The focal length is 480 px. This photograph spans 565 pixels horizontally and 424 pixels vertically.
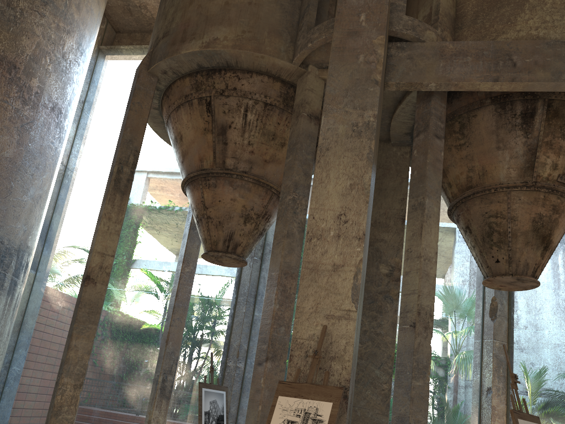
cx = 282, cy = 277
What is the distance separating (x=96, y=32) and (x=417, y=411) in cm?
1092

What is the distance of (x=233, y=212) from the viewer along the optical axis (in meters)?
8.13

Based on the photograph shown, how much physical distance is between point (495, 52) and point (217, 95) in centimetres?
411

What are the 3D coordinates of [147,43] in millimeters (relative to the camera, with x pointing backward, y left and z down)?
(-14478, 4044, -6991)

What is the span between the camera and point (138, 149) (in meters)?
7.79

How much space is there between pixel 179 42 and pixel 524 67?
5.03 metres

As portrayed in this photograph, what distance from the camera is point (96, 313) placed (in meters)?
7.08

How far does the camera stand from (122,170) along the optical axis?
760 centimetres

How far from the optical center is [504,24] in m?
6.68

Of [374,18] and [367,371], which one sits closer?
[374,18]

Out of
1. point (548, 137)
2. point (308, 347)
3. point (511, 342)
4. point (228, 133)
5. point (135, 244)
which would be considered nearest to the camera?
point (308, 347)

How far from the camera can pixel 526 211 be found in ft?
23.3

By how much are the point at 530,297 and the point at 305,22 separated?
4524 cm

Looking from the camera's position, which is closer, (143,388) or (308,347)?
(308,347)

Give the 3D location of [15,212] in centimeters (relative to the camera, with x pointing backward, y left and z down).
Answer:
(-888, 490, -120)

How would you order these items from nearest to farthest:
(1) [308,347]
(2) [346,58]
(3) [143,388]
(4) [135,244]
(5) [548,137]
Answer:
(1) [308,347] < (2) [346,58] < (5) [548,137] < (3) [143,388] < (4) [135,244]

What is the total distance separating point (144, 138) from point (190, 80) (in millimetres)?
18717

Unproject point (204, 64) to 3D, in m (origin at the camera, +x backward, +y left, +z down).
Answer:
(-7.69, 1.24, -3.38)

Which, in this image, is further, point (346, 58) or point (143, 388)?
point (143, 388)

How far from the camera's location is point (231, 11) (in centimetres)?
747

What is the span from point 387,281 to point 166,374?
4677mm

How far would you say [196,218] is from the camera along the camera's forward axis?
8516 millimetres

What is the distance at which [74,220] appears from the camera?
24.0 meters
